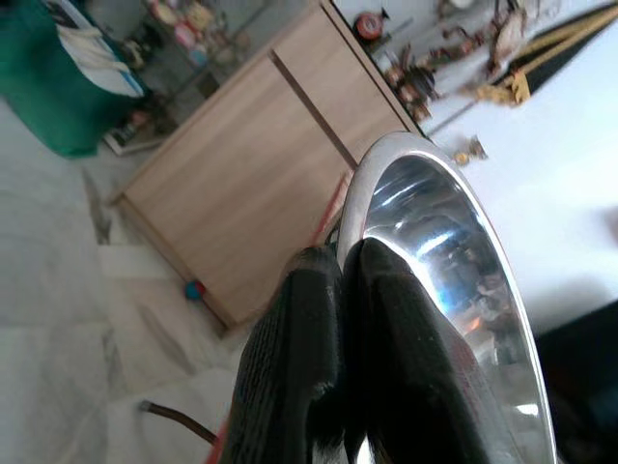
Prompt: What distance separates the surface at column 123, row 193 from the surface at column 466, row 289? Use a full sentence.
Response: The segment joining the surface at column 123, row 193 and the surface at column 466, row 289 has a length of 121.7cm.

Prompt: Determine the distance from the surface at column 284, row 80 to the surface at column 459, row 65. Use a full sentence.
Response: A string stretched from the surface at column 284, row 80 to the surface at column 459, row 65 would measure 56.8cm.

Prompt: the depth at the surface at column 466, row 289? Use a full sentence.
Response: From the lens, the surface at column 466, row 289 is about 20.4cm away.

Prompt: Depth estimate for the surface at column 284, row 80, please. Use a full sentence.
Response: The range from the camera to the surface at column 284, row 80 is 98.5cm.

Prompt: Which has more distance from the camera: the surface at column 123, row 193 or the surface at column 491, row 302? Use a full sentence.
Response: For the surface at column 491, row 302 versus the surface at column 123, row 193, the deeper object is the surface at column 123, row 193.

Prompt: How far back from the lens is the surface at column 202, row 44? Use a full sentence.
Response: The surface at column 202, row 44 sits 130.8cm from the camera.

